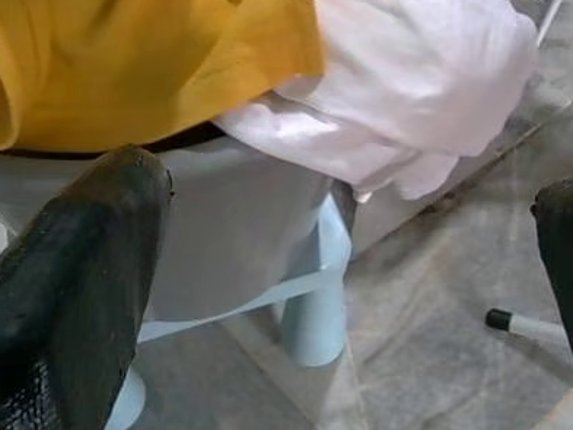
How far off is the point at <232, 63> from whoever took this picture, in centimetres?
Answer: Looks like 21.3 centimetres.
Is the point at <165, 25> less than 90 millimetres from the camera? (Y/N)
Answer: N.
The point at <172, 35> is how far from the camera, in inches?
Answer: Somewhere near 8.4 inches.
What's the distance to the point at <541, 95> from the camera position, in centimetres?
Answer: About 100.5 centimetres from the camera.
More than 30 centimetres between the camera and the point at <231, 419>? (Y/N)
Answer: Y.
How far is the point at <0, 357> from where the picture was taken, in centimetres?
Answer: I'd estimate 5.9 centimetres.
